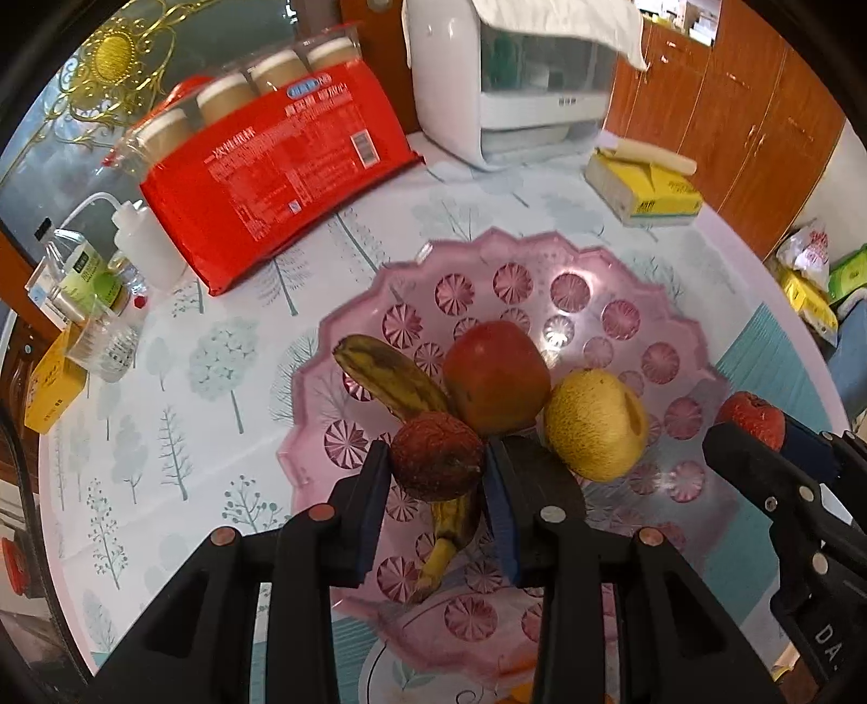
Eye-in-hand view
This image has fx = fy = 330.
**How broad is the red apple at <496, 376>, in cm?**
Around 5.9 cm.

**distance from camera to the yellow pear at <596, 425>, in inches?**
Around 6.1 in.

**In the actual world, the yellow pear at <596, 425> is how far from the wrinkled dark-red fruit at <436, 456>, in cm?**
Around 9.6 cm.

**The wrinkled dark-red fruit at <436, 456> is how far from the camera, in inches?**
Around 4.2 in.

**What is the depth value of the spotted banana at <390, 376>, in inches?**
Around 7.0 in.

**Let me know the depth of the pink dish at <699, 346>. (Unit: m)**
Around 0.173 m.

